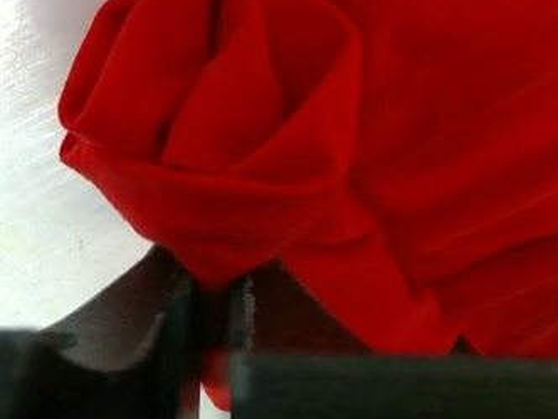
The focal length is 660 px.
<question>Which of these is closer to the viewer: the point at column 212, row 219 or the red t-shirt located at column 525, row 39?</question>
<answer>the point at column 212, row 219</answer>
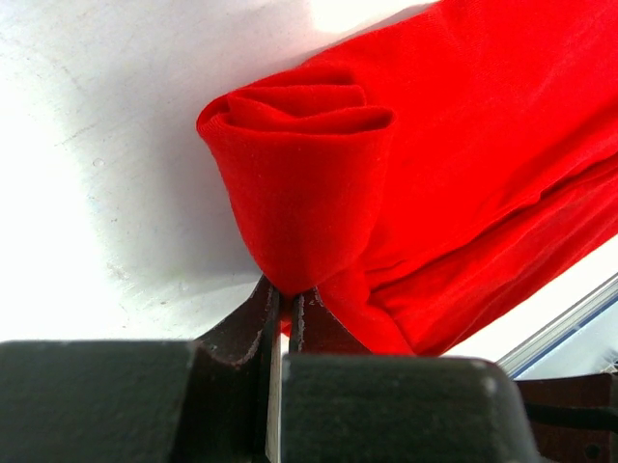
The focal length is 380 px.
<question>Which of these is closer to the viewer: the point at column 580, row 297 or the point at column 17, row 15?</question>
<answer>the point at column 17, row 15</answer>
